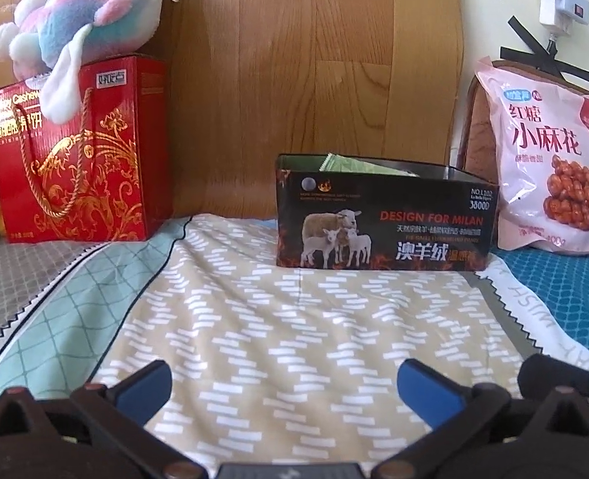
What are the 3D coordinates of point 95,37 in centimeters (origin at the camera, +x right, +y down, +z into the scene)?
(-18.3, -19.5, 26.2)

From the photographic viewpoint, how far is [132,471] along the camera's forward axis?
5.1 cm

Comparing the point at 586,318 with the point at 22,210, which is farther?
the point at 22,210

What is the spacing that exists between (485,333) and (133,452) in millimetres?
230

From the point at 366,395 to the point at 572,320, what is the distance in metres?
0.195

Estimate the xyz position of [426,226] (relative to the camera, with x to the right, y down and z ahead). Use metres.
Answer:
(0.114, -0.013, 0.298)

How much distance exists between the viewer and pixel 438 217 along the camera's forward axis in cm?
29.6

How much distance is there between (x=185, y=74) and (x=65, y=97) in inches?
6.84

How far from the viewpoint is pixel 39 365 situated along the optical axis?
0.535 ft

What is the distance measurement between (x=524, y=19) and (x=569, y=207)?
0.900 feet

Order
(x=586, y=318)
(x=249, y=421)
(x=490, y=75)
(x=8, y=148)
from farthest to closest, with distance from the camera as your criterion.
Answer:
(x=490, y=75) > (x=8, y=148) > (x=586, y=318) > (x=249, y=421)

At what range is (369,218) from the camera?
0.964ft

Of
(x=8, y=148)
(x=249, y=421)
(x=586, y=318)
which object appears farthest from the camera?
(x=8, y=148)

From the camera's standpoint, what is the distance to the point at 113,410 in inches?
2.88

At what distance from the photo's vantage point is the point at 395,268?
0.312 meters

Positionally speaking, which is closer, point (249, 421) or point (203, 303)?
point (249, 421)

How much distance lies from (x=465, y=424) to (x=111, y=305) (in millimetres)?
246

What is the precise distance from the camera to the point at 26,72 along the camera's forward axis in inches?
11.82

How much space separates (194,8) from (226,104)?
13.5cm

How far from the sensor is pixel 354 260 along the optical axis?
0.307m

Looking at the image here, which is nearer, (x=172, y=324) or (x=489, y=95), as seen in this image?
(x=172, y=324)

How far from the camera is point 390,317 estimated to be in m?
0.234

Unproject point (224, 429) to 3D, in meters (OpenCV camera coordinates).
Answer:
(-0.033, 0.089, 0.151)
